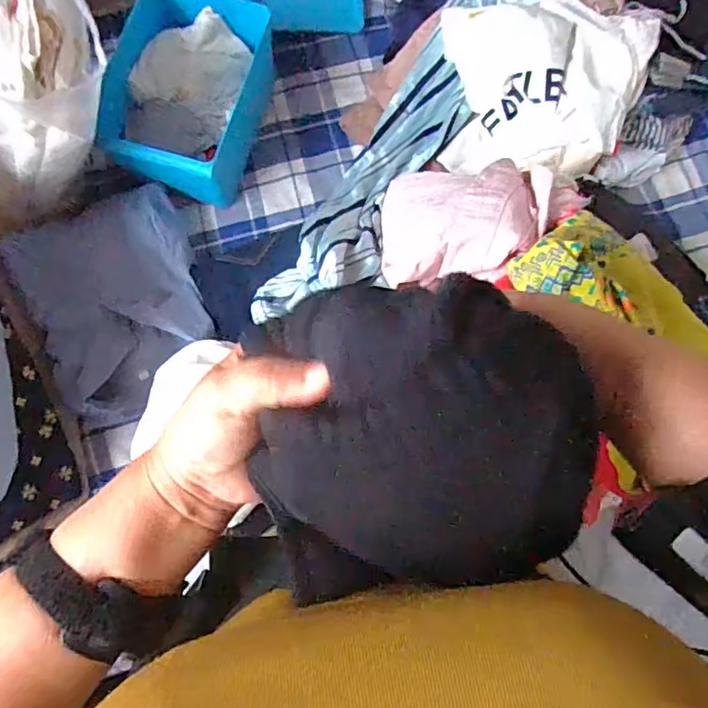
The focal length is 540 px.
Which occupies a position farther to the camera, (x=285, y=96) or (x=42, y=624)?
(x=285, y=96)

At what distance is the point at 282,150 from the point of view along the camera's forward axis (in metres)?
0.88

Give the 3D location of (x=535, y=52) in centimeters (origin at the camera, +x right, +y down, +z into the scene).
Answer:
(24.7, -41.0, 74.9)

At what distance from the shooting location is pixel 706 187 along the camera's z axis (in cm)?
87.7

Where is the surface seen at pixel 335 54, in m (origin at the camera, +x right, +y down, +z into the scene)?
(-0.030, -0.500, 0.926)

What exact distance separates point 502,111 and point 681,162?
33.4 centimetres

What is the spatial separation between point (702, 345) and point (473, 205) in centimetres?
31.0

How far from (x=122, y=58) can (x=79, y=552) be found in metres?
0.76

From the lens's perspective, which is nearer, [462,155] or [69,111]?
[69,111]

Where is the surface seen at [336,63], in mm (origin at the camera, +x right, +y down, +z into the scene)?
(-28, -483, 920)

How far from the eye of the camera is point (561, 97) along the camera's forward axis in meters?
0.75

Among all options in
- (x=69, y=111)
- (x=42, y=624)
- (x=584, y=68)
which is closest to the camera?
(x=42, y=624)

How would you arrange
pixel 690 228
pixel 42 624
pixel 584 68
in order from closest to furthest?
pixel 42 624, pixel 584 68, pixel 690 228

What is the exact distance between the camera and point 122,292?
755 millimetres

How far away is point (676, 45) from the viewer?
0.81 metres

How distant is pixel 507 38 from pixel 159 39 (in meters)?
0.50

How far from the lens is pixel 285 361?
23.6 cm

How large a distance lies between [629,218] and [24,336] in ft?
2.96

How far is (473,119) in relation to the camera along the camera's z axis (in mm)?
829

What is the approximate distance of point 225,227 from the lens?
83.3 centimetres

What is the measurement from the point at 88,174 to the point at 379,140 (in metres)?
0.43

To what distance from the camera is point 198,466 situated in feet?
0.84

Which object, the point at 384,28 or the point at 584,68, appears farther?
the point at 384,28
